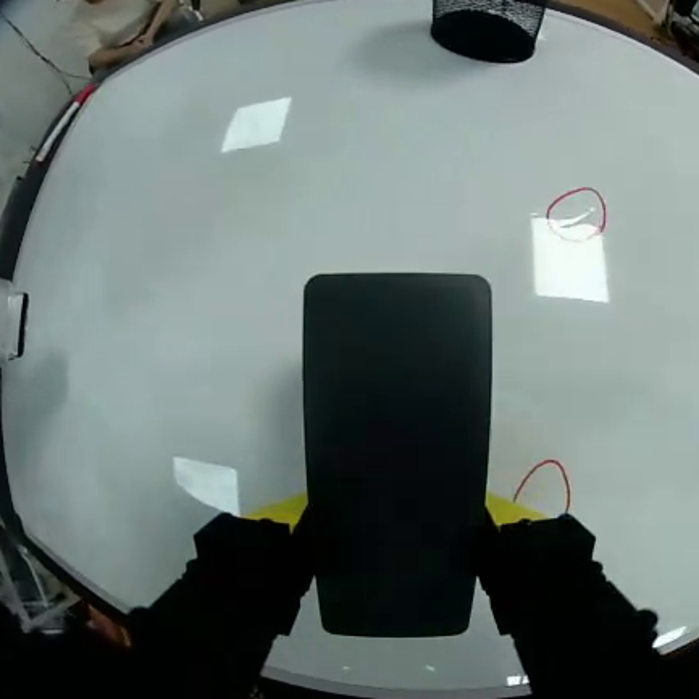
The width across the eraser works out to 4.8 cm.
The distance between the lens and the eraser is 8.6 cm.
